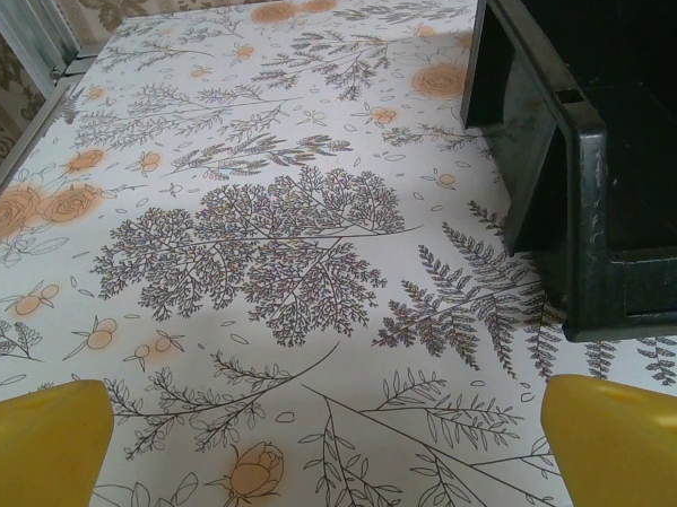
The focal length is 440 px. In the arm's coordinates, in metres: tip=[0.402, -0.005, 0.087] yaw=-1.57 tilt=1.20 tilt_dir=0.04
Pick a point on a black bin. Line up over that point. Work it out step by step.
Black bin: at (570, 97)
Going straight down, the gripper lands at: (350, 481)
Offset right in the picture: about 0.079 m
Offset up in the picture: about 0.086 m
Picture right, in the arm's axes = (cos(yaw), sin(yaw)) = (cos(-1.57), sin(-1.57)) = (0.001, -1.000)
Picture up, in the arm's axes = (-sin(yaw), cos(yaw)) = (1.000, 0.001)
Move = offset right * picture right + offset up * picture up = 0.079 * (0.001, -1.000) + 0.086 * (1.000, 0.001) = (0.086, -0.079) m
New position = tip + move = (0.402, -0.005) + (0.086, -0.079) = (0.488, -0.084) m
Length of the move = sqrt(0.086^2 + (-0.079)^2) = 0.117 m
Lined up before the move (within 0.02 m)? 0.117 >= 0.02, so no
